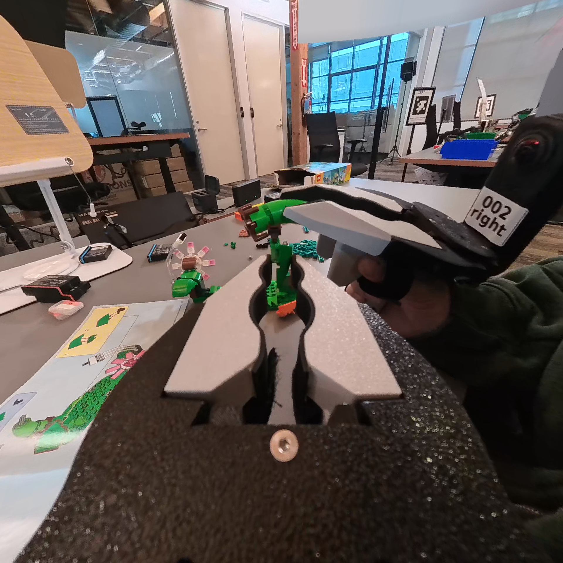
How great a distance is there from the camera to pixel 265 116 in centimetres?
463.9

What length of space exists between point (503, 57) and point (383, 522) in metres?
7.234

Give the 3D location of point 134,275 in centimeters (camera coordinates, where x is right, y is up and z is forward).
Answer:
(-24.7, 1.0, 39.6)

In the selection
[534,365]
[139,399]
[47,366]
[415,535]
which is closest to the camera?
[415,535]

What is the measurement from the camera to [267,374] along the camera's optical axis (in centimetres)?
22.6

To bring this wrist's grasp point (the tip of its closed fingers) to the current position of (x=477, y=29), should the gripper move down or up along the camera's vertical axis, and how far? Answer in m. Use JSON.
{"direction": "up", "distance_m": 4.682}

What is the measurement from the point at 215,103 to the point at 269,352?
4833mm

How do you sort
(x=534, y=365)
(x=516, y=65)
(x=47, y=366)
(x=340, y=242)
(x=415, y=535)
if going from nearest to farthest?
(x=415, y=535) → (x=340, y=242) → (x=534, y=365) → (x=47, y=366) → (x=516, y=65)

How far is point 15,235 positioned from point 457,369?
1.914 m

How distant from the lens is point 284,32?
14.068 ft

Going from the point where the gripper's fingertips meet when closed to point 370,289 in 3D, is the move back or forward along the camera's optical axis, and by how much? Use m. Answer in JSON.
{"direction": "forward", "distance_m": 0.020}

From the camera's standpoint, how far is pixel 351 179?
99.2cm

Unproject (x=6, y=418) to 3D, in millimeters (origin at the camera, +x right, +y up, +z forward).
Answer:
(-223, -111, 192)

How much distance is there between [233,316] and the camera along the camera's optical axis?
8.9 cm

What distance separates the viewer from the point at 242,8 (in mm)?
3632

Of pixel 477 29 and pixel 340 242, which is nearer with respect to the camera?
pixel 340 242

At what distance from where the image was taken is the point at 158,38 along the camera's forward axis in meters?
3.123

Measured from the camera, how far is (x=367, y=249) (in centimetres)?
14.3

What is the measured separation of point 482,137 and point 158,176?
401.6 centimetres

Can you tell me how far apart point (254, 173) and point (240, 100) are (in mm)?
1193

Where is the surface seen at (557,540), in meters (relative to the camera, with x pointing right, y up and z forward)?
(0.117, -0.110, 0.100)

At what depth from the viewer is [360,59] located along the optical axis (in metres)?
4.877

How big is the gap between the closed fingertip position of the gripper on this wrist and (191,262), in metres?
0.198

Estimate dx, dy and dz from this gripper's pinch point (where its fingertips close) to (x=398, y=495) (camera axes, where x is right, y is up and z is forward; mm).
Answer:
(21, -54, -109)

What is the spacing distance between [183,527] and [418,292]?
0.626 feet

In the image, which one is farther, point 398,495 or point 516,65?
point 516,65
